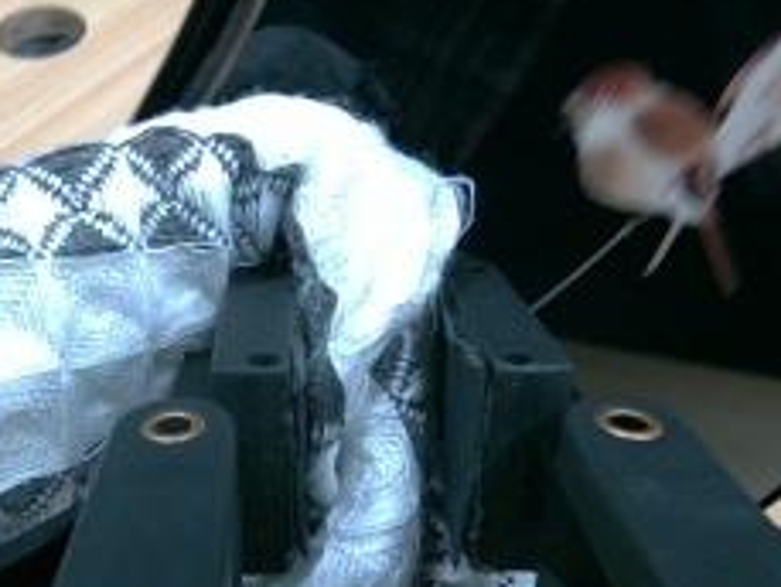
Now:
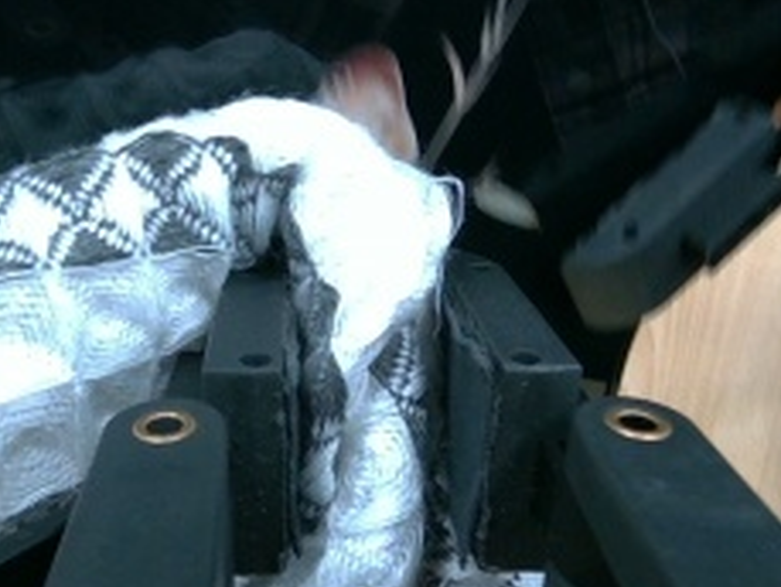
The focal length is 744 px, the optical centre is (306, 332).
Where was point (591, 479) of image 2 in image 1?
on the gripper
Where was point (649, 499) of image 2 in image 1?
on the gripper
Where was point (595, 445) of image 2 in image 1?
on the gripper
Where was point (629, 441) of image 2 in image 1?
on the gripper
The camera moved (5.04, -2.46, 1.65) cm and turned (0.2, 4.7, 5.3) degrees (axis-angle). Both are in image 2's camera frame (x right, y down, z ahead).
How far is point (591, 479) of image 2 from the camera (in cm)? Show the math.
Same point in image 1: it moves with the camera, so can't triangulate
Estimated depth ≈ 6.8 cm
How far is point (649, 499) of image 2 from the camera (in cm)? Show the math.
Same point in image 1: it moves with the camera, so can't triangulate
Estimated depth ≈ 6.4 cm
